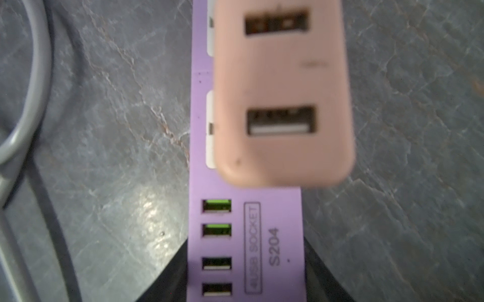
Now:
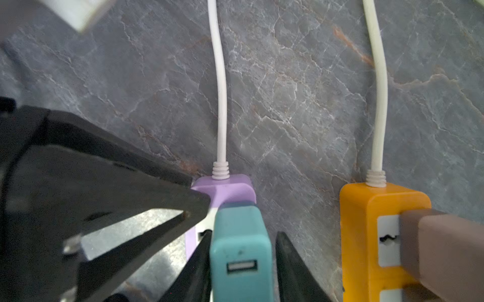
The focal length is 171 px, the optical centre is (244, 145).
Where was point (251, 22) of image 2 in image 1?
[356, 53]
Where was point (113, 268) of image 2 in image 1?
moved
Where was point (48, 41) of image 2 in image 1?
[117, 38]
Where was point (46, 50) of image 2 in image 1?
[112, 47]
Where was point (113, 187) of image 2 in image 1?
moved
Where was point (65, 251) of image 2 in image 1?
moved
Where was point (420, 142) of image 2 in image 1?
out of view
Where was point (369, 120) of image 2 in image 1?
out of view
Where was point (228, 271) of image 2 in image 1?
moved
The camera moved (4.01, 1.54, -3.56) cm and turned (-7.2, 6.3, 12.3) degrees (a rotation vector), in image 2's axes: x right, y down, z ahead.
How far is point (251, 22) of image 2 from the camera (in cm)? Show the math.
Match in image 1: (356, 53)
Lens distortion: small, but non-square pixels can throw off triangulation
Estimated depth ≈ 14.4 cm
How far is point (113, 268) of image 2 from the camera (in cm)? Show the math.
Match in image 1: it moved, so can't triangulate
Estimated depth ≈ 7.7 cm
